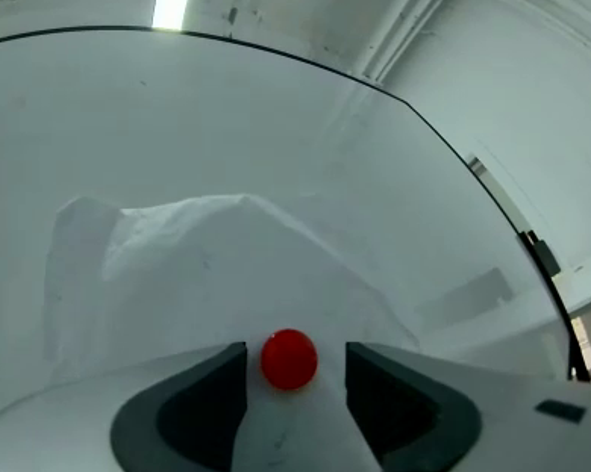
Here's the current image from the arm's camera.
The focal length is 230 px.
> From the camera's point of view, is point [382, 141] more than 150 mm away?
yes
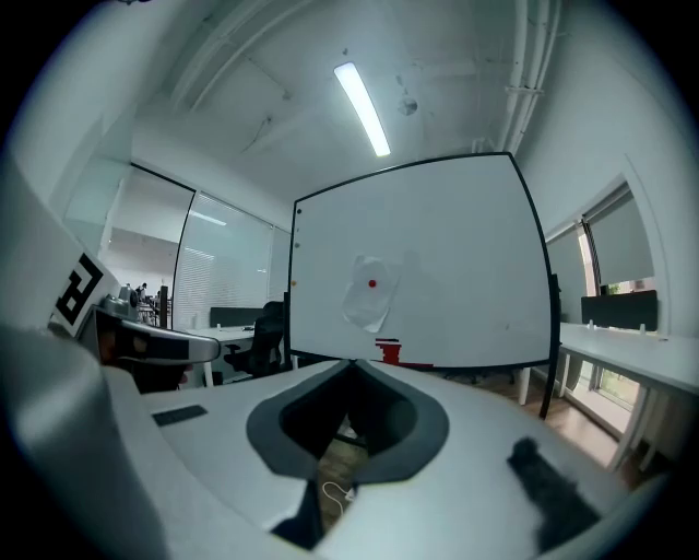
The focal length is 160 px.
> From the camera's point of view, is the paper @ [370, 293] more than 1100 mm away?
no
